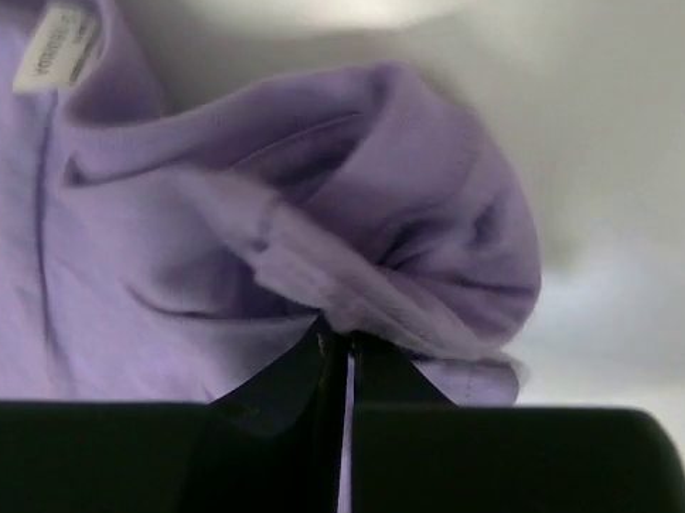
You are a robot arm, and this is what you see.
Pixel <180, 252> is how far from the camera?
141 millimeters
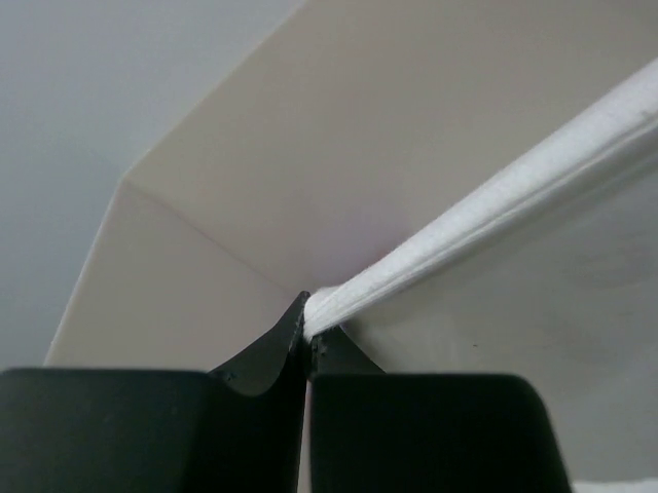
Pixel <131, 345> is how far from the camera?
491 millimeters
